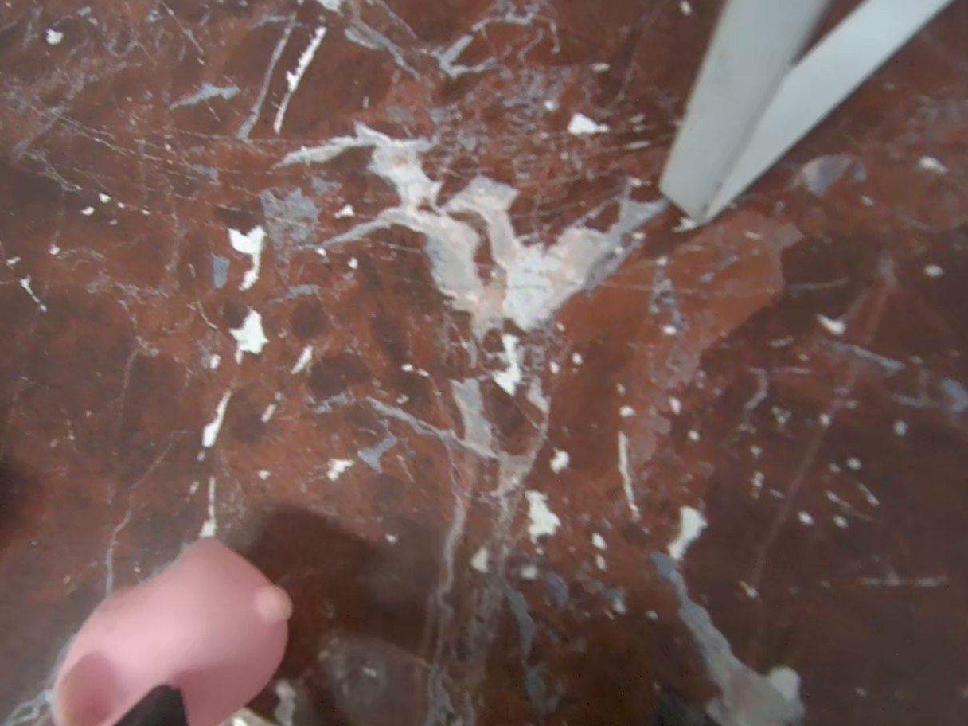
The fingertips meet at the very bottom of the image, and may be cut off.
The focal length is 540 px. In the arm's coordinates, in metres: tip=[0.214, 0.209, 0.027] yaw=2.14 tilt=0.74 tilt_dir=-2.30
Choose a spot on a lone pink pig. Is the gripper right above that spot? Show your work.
Lone pink pig: at (174, 641)
Where the gripper would land: (424, 684)
Gap right in the image ≈ -0.040 m
Gap up in the image ≈ 0.011 m
Image right, in the arm's axes = (cos(yaw), sin(yaw)) = (cos(2.14), sin(2.14)) = (-0.539, 0.842)
Image up, in the arm's axes = (-sin(yaw), cos(yaw)) = (-0.842, -0.539)
Move = gap right × image right + gap up × image up = -0.040 × (-0.539, 0.842) + 0.011 × (-0.842, -0.539) = (0.012, -0.040) m
Target = tip + move = (0.214, 0.209) + (0.012, -0.040) = (0.226, 0.169) m
Distance to move = √(0.012² + (-0.040)²) = 0.042 m
Lined up (within 0.02 m)? 0.042 ≥ 0.02, so no
